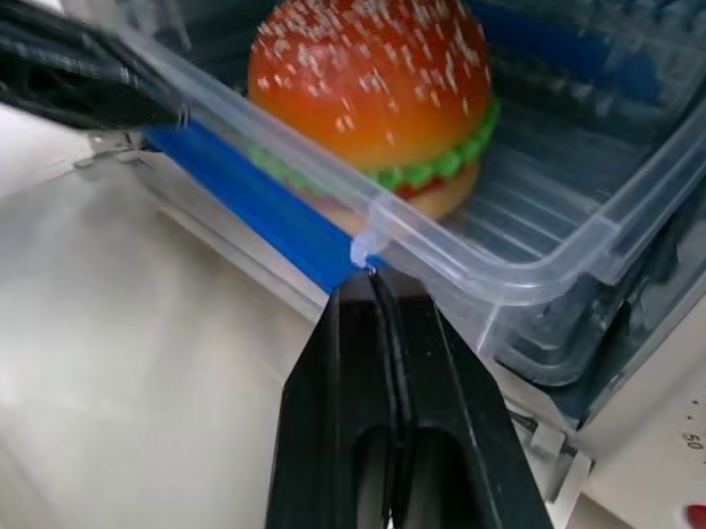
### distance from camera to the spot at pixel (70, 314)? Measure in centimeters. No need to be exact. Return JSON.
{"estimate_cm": 21}

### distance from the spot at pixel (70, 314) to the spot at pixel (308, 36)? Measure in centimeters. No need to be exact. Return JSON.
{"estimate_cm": 17}

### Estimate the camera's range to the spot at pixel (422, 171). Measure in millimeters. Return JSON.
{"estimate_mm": 171}

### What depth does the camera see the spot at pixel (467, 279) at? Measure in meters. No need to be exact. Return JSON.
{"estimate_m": 0.10}

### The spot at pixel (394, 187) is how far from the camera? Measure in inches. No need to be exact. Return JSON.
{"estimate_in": 7}

